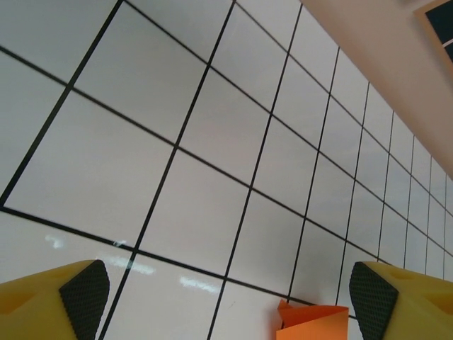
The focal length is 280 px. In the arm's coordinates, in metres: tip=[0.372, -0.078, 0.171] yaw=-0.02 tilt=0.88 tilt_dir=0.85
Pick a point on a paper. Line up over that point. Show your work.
Paper: at (313, 323)
Going straight down, the gripper lands at: (102, 242)
Gap right in the image ≈ 0.217 m
Gap up in the image ≈ -0.096 m
Image right, in the arm's axes = (cos(yaw), sin(yaw)) = (cos(-0.02), sin(-0.02)) = (1.000, -0.020)
Image up, in the arm's axes = (-sin(yaw), cos(yaw)) = (0.020, 1.000)
Move = gap right × image right + gap up × image up = 0.217 × (1.000, -0.020) + (-0.096) × (0.020, 1.000) = (0.215, -0.100) m
Target = tip + move = (0.372, -0.078) + (0.215, -0.100) = (0.587, -0.178) m
Length of the move = √(0.215² + (-0.100)²) = 0.237 m
Lined up to begin with (within 0.02 m)? 0.237 ≥ 0.02, so no
